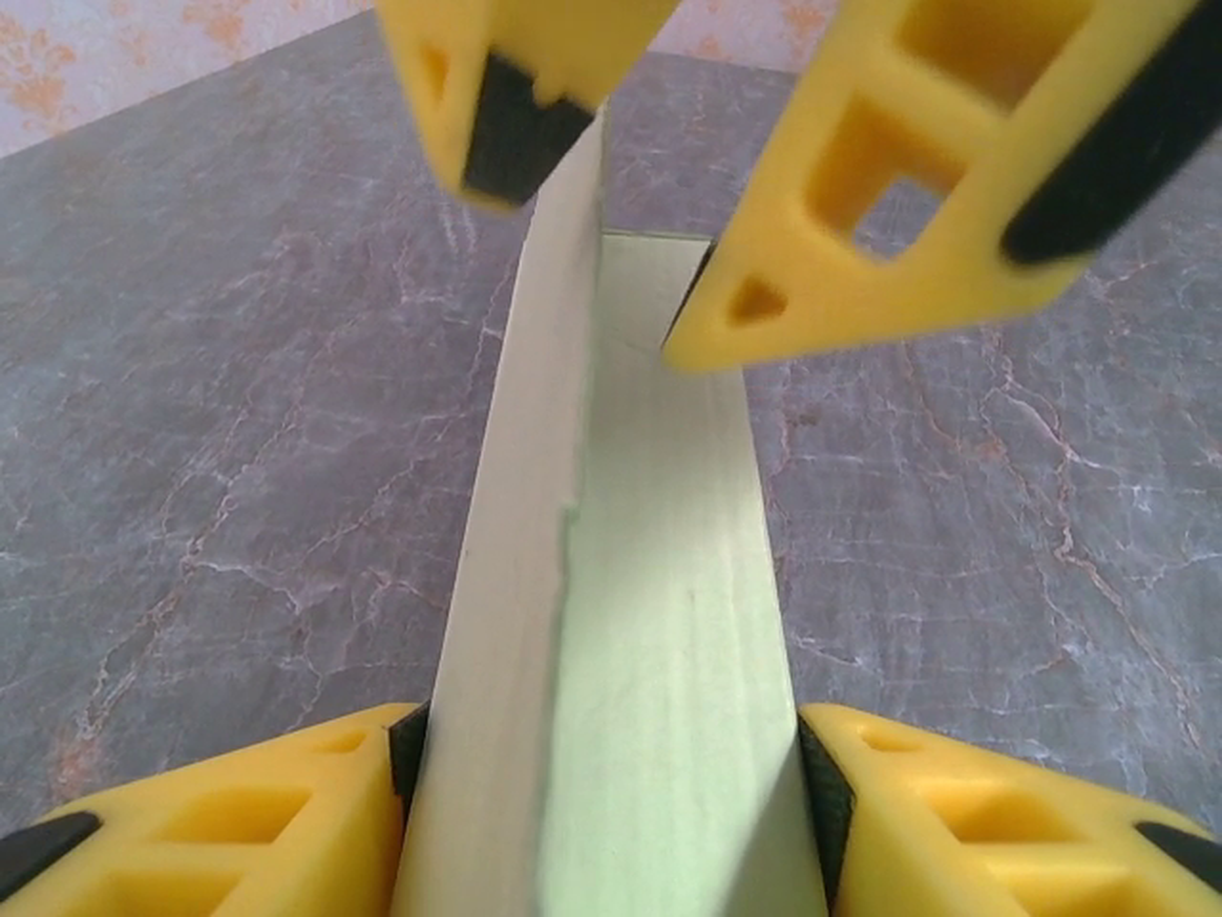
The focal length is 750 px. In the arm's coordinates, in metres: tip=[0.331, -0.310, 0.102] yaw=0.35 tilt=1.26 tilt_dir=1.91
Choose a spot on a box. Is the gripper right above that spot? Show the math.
Box: at (648, 648)
Where the gripper would land: (611, 738)
Gap right in the image ≈ 0.004 m
Gap up in the image ≈ 0.003 m
Image right, in the arm's axes = (cos(yaw), sin(yaw)) = (cos(0.35), sin(0.35)) = (0.939, 0.343)
Image up, in the arm's axes = (-sin(yaw), cos(yaw)) = (-0.343, 0.939)
Move = gap right * image right + gap up * image up = 0.004 * (0.939, 0.343) + 0.003 * (-0.343, 0.939) = (0.003, 0.004) m
New position = tip + move = (0.331, -0.310) + (0.003, 0.004) = (0.334, -0.306) m
Distance to move = sqrt(0.003^2 + 0.004^2) = 0.005 m
Lined up (within 0.02 m)? 0.005 < 0.02, so yes
